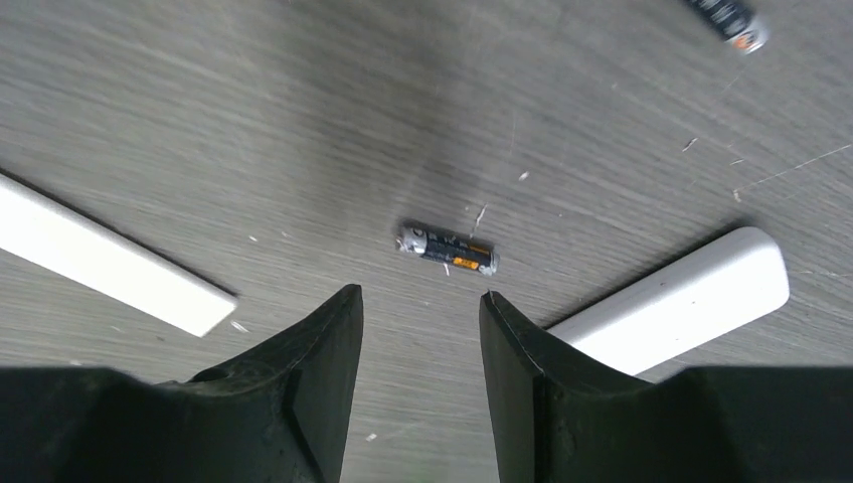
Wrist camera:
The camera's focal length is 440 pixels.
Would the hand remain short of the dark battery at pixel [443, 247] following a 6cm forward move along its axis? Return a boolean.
False
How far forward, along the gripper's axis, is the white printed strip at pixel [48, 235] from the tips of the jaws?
I'd say 1.5cm.
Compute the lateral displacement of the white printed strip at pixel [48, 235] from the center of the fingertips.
Around 13.0cm left.
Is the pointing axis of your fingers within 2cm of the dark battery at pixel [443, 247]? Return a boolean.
True
